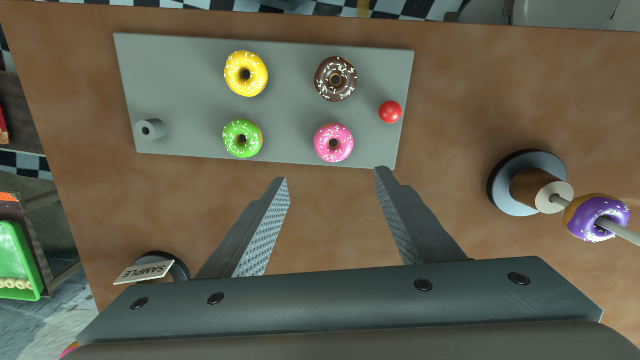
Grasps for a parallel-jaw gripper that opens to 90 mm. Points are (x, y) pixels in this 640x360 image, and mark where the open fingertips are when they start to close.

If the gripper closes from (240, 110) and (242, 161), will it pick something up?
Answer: Yes

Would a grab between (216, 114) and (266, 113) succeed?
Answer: No

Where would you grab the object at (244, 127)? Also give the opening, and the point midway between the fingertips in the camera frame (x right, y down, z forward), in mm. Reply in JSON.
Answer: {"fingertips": [[229, 111], [260, 160]], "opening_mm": 68, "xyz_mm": [-93, -53, 309]}

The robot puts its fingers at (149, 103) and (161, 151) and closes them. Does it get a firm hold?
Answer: Yes

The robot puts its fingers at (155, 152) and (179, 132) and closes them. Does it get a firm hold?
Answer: No

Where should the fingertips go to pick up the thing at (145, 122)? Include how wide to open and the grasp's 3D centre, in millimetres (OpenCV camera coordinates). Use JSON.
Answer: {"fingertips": [[146, 110], [161, 146]], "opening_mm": 45, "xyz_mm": [-206, -64, 310]}

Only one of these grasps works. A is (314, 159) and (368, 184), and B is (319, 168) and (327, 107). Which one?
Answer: B

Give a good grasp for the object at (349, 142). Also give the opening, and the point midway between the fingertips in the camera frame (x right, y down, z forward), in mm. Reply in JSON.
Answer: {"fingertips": [[306, 141], [361, 139]], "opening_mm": 68, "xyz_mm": [17, -48, 305]}

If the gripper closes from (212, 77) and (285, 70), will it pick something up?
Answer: Yes

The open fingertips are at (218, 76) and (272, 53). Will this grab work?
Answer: Yes

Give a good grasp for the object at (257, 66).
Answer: [[247, 104], [250, 40]]

